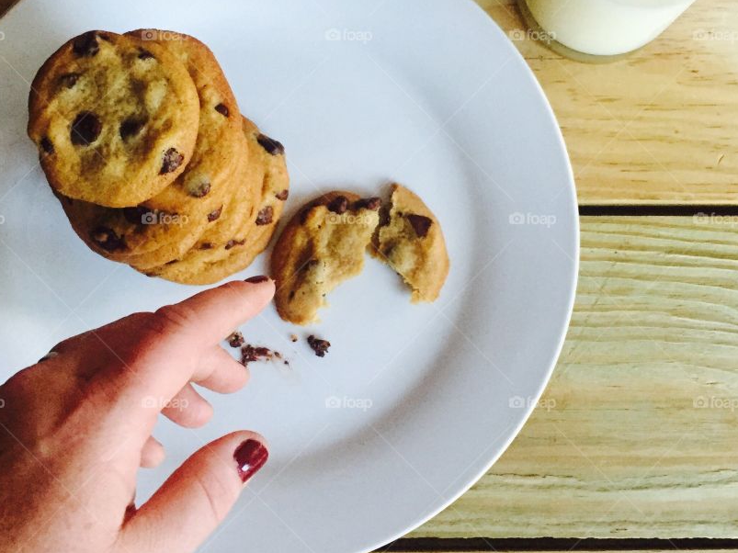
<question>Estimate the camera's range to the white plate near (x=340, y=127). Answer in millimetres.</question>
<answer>Around 506 mm.</answer>
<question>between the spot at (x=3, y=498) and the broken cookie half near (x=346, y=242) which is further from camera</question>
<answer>The broken cookie half near (x=346, y=242).</answer>
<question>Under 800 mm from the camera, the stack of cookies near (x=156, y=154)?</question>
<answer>Yes.</answer>
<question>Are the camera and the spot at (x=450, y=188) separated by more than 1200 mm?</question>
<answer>No.</answer>
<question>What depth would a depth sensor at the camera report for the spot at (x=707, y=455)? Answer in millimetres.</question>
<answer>Around 511 mm.</answer>
